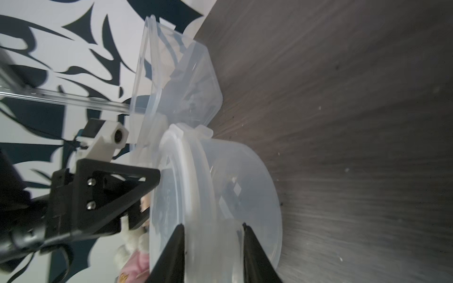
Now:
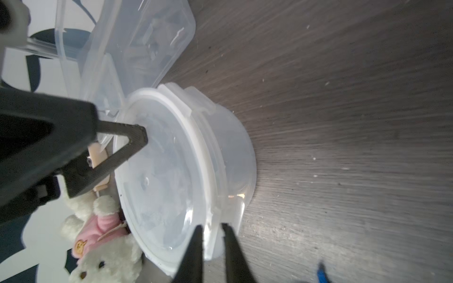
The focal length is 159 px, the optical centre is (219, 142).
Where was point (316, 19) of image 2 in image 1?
[327, 102]
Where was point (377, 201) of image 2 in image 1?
out of view
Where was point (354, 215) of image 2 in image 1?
out of view
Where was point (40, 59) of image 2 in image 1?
[125, 116]
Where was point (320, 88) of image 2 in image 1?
[338, 174]
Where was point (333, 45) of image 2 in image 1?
[348, 130]
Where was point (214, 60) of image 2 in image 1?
[236, 129]
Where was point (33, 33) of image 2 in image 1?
[123, 100]
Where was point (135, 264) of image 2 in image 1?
out of view
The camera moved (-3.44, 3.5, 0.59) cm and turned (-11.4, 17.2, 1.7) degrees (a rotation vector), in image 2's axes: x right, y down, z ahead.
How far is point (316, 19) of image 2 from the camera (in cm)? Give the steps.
In image 1: (327, 102)
Lens distortion: small, but non-square pixels can throw off triangulation
Depth by eye ≈ 12.4 cm
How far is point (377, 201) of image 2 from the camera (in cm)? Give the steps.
In image 1: out of view, so can't triangulate
Depth by eye ≈ 11.3 cm
